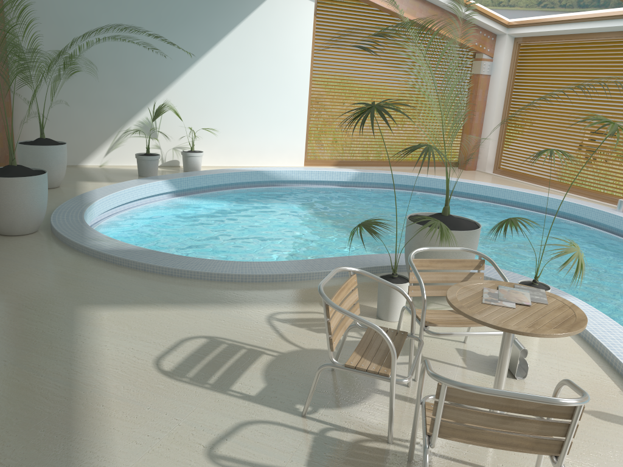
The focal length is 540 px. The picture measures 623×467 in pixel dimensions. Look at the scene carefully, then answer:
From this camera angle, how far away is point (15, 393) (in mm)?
2981

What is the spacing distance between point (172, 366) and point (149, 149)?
661cm

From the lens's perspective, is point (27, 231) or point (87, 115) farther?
point (87, 115)

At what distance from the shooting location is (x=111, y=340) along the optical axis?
3.64m

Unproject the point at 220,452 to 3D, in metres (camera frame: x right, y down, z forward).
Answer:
(-0.44, 1.07, 2.64)

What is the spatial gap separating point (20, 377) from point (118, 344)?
2.03 ft

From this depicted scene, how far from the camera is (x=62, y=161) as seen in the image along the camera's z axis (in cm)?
784

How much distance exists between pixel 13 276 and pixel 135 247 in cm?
111

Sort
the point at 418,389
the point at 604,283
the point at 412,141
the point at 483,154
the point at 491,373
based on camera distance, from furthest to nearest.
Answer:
the point at 412,141 → the point at 483,154 → the point at 604,283 → the point at 491,373 → the point at 418,389

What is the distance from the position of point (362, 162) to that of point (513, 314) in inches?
381

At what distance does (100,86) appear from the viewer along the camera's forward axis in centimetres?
956

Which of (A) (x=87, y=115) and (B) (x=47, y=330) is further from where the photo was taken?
(A) (x=87, y=115)

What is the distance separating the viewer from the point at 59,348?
348 cm

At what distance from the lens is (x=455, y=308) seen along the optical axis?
8.99ft

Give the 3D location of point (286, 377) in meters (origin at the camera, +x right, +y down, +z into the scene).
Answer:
(-0.15, 0.89, 3.34)

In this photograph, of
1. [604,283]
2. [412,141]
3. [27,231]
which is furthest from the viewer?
[412,141]

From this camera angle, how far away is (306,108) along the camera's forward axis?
1114 cm

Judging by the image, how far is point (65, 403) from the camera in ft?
9.61

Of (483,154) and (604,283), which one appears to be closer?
(604,283)

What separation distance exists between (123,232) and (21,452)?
462 centimetres

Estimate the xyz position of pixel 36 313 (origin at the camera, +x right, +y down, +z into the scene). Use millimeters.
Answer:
(-2016, 586, 3950)

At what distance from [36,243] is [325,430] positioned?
3.99 metres

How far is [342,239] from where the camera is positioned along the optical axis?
7.30 m
